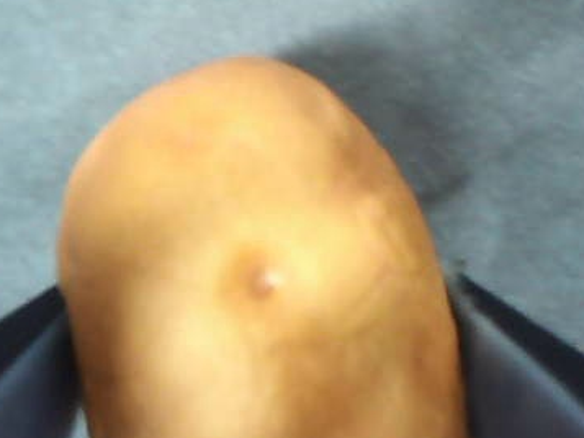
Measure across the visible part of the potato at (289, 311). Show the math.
True size ≈ 5.3 cm
Edge pixels: (77, 354), (444, 280)
Size in the image = √((444 - 77)² + (354 - 280)²) = 374 px
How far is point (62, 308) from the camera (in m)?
0.110
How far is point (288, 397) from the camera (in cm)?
8.7
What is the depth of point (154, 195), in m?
0.097
